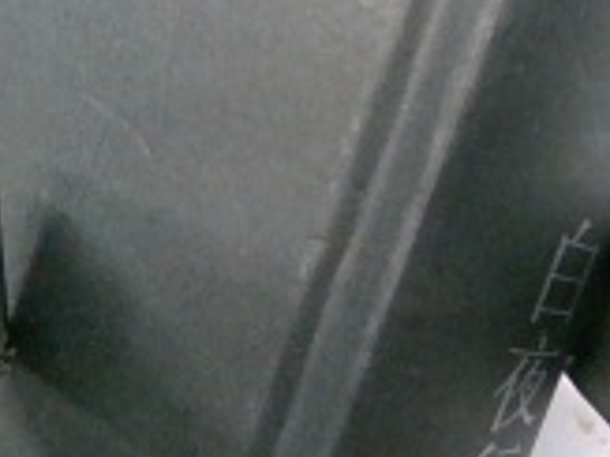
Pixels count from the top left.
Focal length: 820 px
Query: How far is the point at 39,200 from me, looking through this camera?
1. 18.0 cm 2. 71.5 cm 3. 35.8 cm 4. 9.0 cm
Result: 4
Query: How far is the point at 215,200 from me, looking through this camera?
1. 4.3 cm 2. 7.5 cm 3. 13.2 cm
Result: 2
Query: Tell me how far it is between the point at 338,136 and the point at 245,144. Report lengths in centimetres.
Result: 1.0 cm.
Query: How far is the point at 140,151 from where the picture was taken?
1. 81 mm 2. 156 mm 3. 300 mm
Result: 1
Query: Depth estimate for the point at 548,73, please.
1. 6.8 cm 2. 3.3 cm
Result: 1
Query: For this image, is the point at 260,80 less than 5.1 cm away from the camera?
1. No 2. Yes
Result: 1
